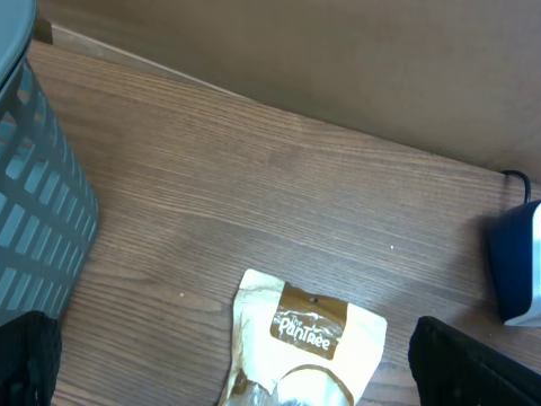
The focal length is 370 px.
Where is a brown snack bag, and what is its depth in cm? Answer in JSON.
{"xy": [309, 338], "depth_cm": 35.6}
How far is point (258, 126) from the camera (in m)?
0.469
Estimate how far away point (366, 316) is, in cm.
37.8
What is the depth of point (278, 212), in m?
0.428
